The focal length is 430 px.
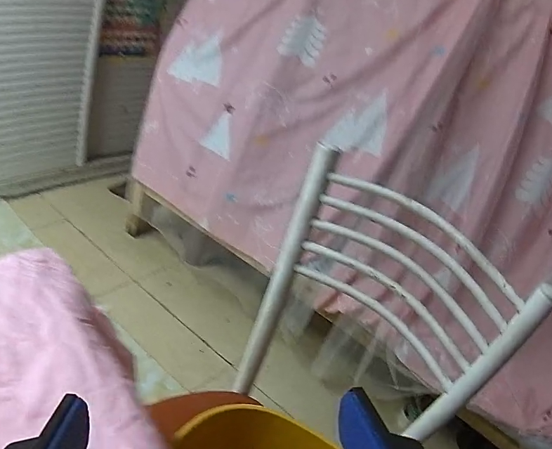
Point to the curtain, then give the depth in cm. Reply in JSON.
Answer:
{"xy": [454, 92], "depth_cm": 109.4}

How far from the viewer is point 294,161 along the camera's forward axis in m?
1.318

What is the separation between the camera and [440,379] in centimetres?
50.2

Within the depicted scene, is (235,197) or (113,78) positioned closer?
(235,197)

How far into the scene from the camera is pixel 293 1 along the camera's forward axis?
1254 millimetres

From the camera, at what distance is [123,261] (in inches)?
62.92

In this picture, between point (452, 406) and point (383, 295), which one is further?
point (383, 295)

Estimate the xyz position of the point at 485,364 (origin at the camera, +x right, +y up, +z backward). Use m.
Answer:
(0.260, -0.156, -0.460)

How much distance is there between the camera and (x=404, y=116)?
1.148m

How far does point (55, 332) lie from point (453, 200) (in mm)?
1143

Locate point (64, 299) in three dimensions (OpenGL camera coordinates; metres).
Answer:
(-0.160, -0.055, -0.297)

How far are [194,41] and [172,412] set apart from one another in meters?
1.250

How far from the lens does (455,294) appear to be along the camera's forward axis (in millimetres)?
1161

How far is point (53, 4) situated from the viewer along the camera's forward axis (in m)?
1.478

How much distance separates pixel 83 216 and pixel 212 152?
0.758 m

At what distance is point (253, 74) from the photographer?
4.381ft

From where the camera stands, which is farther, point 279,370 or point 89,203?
point 89,203

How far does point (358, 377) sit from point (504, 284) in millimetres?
883
